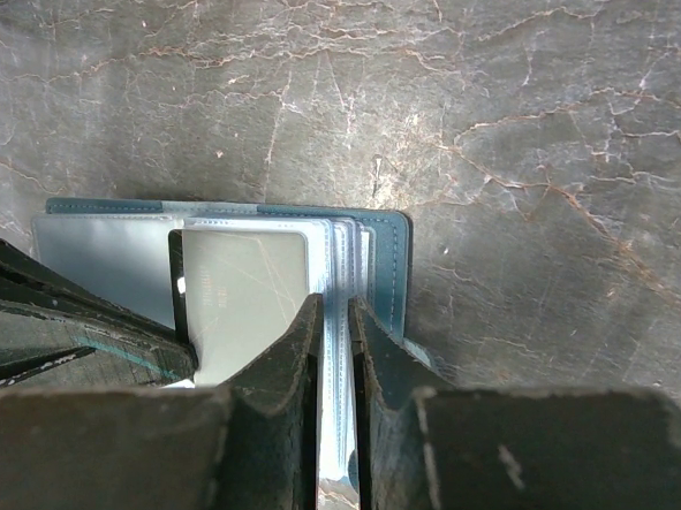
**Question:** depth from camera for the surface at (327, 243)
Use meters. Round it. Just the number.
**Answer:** 0.15

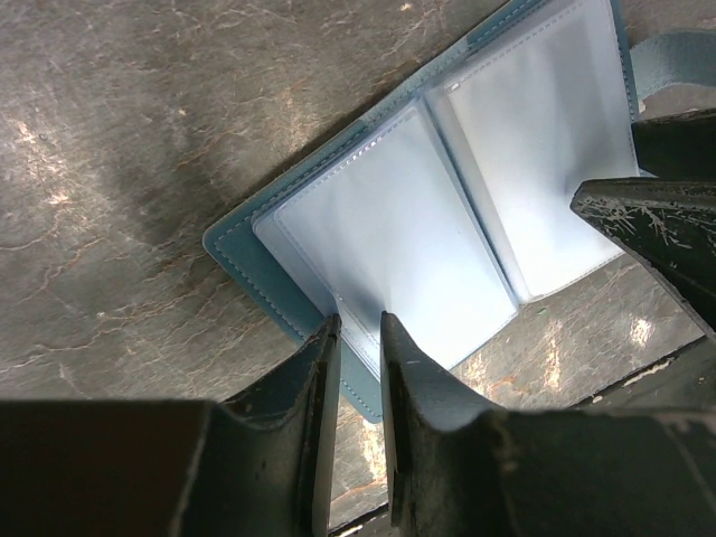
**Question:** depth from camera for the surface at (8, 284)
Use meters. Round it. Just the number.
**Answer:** 0.11

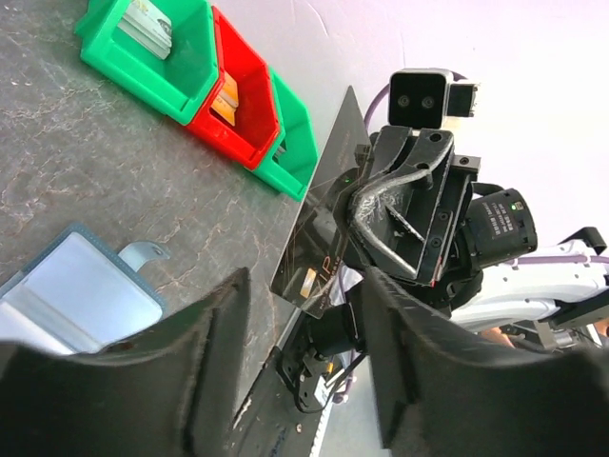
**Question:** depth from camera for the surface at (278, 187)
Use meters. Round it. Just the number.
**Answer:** 0.58

